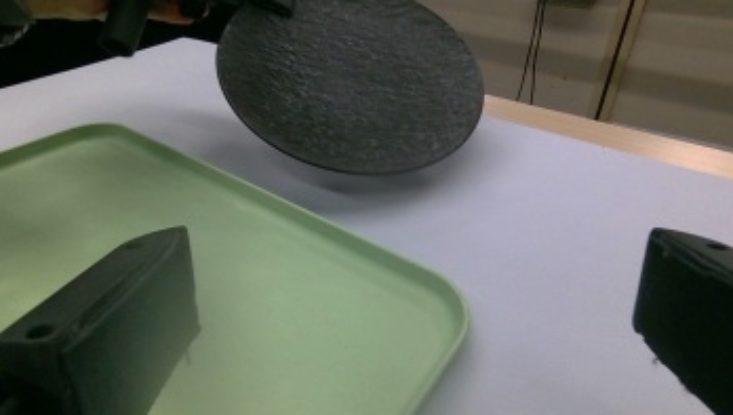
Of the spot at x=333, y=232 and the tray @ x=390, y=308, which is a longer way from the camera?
the spot at x=333, y=232
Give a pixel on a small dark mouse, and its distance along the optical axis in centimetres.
not in the image
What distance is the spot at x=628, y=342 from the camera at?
23.1cm
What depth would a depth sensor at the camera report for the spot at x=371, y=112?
36.3cm
